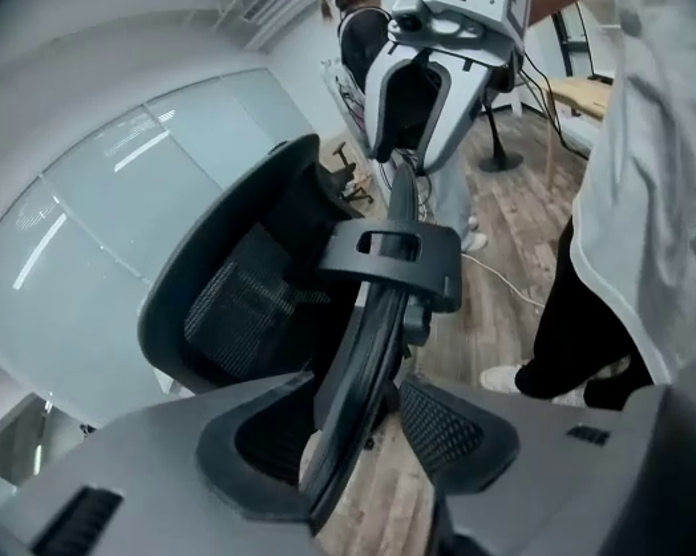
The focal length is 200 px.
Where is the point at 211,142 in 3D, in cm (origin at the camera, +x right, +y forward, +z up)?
(-136.8, 157.7, 134.2)

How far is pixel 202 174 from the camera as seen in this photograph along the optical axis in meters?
1.518

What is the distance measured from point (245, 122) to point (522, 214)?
2.868 meters

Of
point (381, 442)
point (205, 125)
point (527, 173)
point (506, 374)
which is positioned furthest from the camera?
point (205, 125)

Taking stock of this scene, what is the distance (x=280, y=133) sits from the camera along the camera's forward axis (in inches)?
91.46

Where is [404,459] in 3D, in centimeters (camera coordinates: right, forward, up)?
(22.6, 64.5, -76.7)

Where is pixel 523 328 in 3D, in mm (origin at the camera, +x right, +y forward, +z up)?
(770, 685, -222)

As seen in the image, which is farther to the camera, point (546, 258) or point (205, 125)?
point (205, 125)

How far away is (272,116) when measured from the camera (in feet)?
7.287

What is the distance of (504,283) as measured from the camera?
852mm

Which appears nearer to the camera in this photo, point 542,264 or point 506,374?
point 506,374

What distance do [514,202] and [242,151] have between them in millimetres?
2578

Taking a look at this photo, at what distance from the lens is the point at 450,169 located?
75.0 cm

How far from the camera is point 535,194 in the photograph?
101.4 centimetres

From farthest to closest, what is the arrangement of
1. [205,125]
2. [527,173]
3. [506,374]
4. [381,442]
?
[205,125] > [527,173] > [381,442] > [506,374]

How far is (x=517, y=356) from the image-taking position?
0.642 metres

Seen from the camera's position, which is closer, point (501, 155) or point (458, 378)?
point (458, 378)

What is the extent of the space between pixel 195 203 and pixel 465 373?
2.238 metres

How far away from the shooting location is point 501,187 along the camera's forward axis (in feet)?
4.034

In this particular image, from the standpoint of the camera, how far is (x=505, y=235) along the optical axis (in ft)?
3.271

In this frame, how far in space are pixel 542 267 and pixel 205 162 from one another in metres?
2.671

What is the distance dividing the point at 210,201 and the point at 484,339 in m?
2.255

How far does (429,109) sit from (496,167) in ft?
6.276
